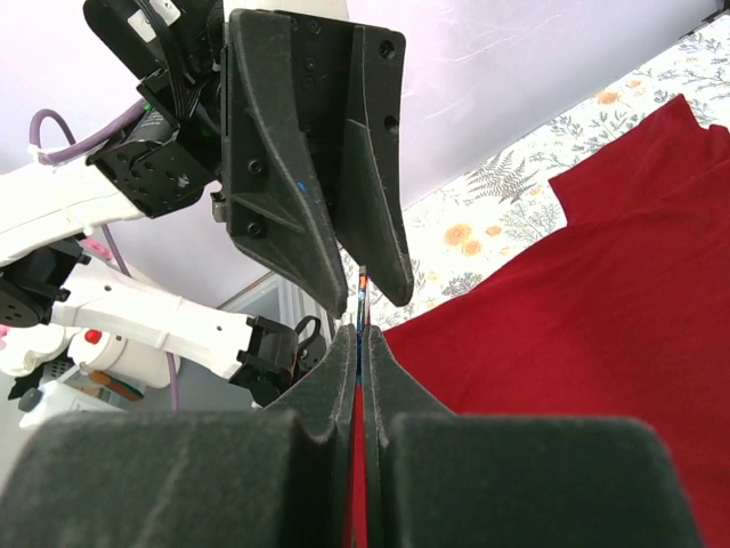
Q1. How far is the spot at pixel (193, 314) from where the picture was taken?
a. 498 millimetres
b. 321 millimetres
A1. a

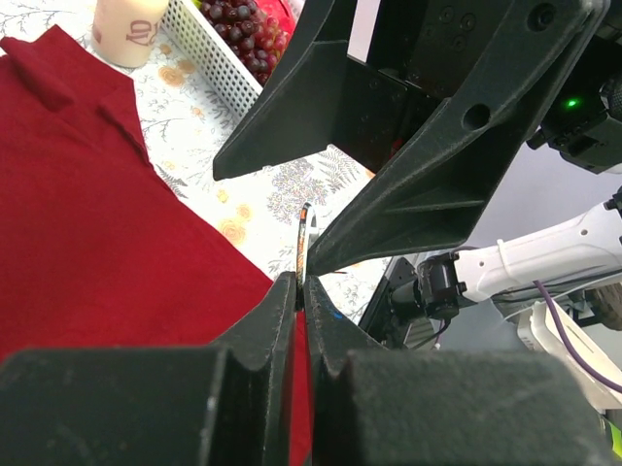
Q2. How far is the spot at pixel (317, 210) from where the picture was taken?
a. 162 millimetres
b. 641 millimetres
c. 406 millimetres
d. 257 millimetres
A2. b

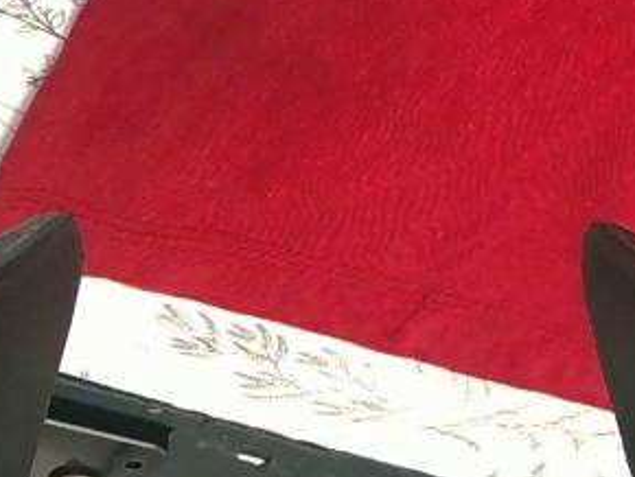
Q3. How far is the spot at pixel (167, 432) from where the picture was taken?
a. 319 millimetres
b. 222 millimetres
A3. a

